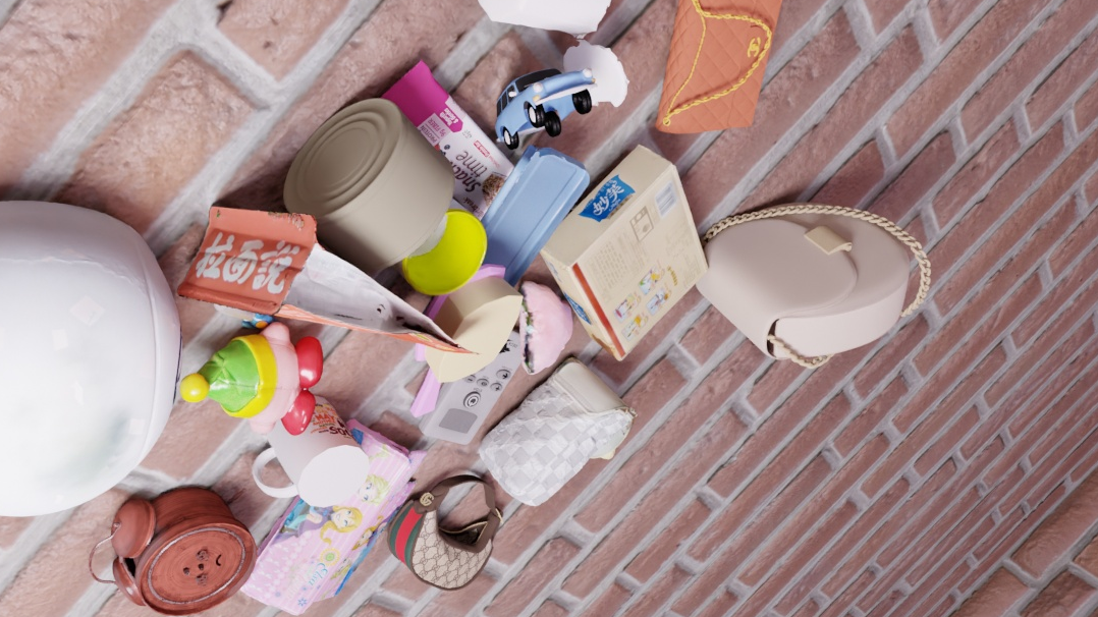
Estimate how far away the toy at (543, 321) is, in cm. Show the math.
Edges: (532, 281), (534, 374)
Physical size ≈ 10.2 cm
Apparent size = √((534 - 532)² + (374 - 281)²) = 93 px
Focal length ≈ 930 px
Depth = focal length × physical size / apparent size = 930 × 10.2 / 93 = 102.0 cm
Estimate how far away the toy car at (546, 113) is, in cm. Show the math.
Edges: (496, 116), (594, 86)
Physical size ≈ 9.1 cm
Apparent size = √((594 - 496)² + (116 - 86)²) = 102 px
Depth = focal length × physical size / apparent size = 930 × 9.1 / 102 = 83.0 cm
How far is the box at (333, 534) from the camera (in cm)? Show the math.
Edges: (391, 441), (272, 607)
Physical size ≈ 22.7 cm
Apparent size = √((391 - 272)² + (607 - 441)²) = 204 px
Depth = focal length × physical size / apparent size = 930 × 22.7 / 204 = 103.5 cm
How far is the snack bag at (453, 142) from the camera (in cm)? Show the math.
Edges: (395, 82), (496, 195)
Physical size ≈ 14.1 cm
Apparent size = √((496 - 395)² + (195 - 82)²) = 152 px
Depth = focal length × physical size / apparent size = 930 × 14.1 / 152 = 86.3 cm
